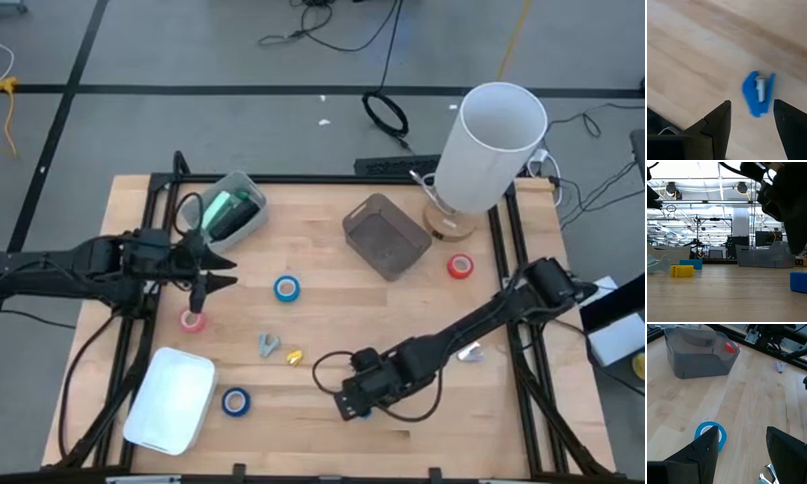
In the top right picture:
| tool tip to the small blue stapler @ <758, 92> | 0.02 m |
